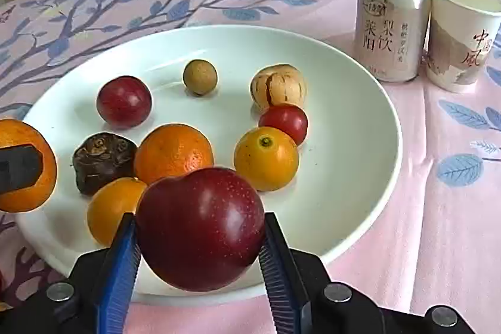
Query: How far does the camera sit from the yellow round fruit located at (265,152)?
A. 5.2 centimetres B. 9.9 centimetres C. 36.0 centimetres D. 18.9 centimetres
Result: D. 18.9 centimetres
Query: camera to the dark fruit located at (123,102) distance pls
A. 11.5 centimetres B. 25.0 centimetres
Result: B. 25.0 centimetres
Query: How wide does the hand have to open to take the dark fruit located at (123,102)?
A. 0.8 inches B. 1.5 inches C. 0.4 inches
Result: B. 1.5 inches
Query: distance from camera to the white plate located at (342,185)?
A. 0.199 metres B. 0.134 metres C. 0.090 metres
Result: A. 0.199 metres
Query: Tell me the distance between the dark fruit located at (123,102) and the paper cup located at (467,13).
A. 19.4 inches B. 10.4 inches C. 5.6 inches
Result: B. 10.4 inches
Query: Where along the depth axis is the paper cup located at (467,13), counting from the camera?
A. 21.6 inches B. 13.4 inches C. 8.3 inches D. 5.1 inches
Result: C. 8.3 inches
